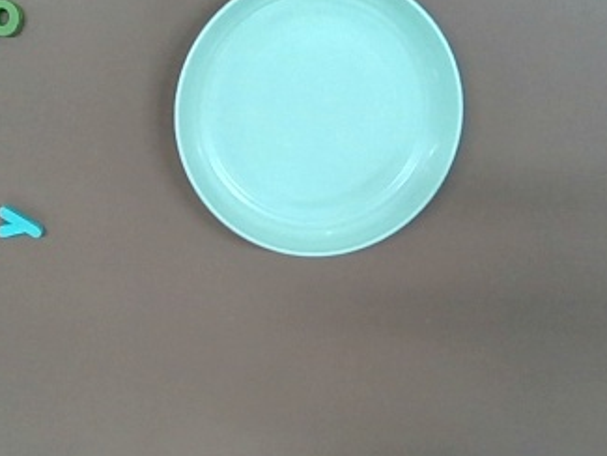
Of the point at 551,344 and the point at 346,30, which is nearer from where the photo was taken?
the point at 346,30

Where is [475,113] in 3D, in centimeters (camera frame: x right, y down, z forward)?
(12.4, -8.3, 53.5)

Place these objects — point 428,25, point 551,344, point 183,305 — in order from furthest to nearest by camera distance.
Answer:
point 551,344 → point 183,305 → point 428,25

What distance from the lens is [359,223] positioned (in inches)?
21.18

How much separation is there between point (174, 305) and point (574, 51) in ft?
1.142

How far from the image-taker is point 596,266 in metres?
0.581

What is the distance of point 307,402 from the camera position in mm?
595

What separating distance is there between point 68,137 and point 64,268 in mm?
101

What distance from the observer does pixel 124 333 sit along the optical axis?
56.2 centimetres

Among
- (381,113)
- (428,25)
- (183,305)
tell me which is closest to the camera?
(428,25)

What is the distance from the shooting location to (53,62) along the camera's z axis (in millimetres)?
495

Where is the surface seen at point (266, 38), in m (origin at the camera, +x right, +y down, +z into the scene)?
(-0.026, -0.130, 0.498)

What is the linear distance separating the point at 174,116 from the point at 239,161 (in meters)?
0.057

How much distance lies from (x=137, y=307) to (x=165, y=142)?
13.2 cm

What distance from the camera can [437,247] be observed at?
0.564 meters

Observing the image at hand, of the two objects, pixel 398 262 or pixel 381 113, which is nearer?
pixel 381 113

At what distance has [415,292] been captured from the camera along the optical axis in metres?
0.573

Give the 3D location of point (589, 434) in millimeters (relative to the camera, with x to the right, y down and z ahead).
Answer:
(242, 176, 628)

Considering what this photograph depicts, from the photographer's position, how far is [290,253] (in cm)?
53.0

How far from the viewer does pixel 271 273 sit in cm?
55.8

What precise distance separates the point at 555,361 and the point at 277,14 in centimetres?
35.6

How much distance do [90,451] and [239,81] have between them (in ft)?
1.084
